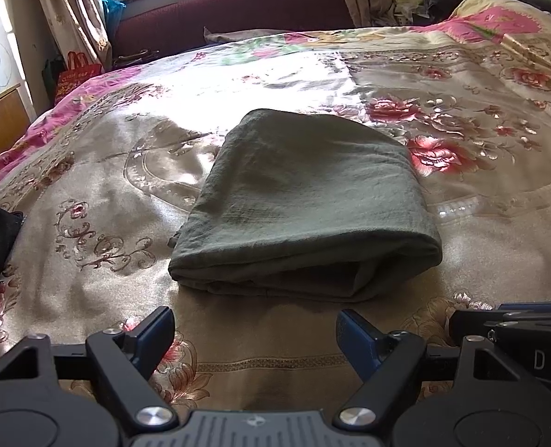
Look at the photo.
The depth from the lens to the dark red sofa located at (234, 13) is 195 centimeters.
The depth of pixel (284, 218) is 26 centimeters.
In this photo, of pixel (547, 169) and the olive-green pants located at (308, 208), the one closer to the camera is the olive-green pants located at (308, 208).
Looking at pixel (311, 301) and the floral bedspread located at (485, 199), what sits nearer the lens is pixel (311, 301).
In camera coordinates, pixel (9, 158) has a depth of 68 centimeters.
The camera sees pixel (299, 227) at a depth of 23 centimeters.
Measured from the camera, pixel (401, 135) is 43 centimeters away.
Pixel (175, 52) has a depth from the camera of 200 centimeters.
